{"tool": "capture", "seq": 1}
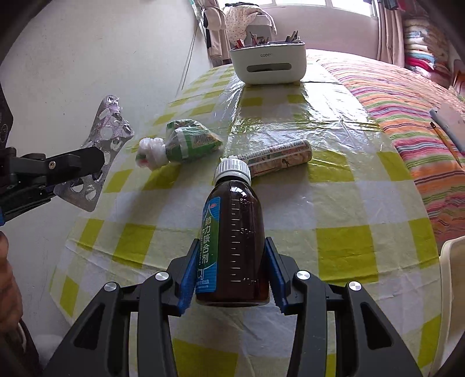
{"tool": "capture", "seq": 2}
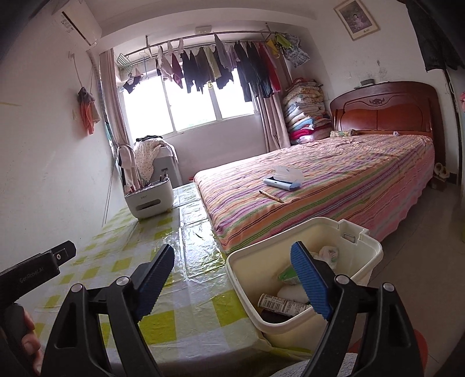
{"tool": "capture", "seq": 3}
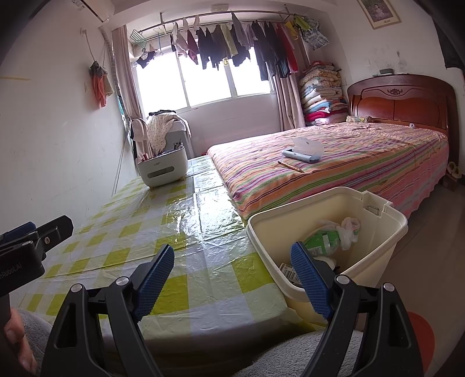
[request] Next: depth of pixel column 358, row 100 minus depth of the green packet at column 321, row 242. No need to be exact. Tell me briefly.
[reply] Just about 1430 mm.
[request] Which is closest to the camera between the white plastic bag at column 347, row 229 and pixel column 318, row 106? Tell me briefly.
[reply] That would be the white plastic bag at column 347, row 229.
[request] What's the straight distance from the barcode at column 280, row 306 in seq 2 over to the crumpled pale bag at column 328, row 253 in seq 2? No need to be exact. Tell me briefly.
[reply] I get 129 mm.
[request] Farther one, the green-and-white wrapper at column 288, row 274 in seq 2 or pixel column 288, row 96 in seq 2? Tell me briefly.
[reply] Farther: pixel column 288, row 96 in seq 2
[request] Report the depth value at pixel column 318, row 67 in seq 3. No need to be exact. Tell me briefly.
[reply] 1924 mm, roughly.
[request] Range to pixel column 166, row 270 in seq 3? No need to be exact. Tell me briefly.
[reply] It's 98 mm away.
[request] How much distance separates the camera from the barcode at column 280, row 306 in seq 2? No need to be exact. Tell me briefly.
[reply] Maybe 258 mm.
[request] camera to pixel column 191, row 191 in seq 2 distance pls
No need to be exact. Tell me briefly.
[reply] Pixel column 191, row 191 in seq 2 sits about 949 mm away.
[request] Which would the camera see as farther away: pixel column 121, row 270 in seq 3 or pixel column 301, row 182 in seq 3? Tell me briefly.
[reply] It would be pixel column 301, row 182 in seq 3.
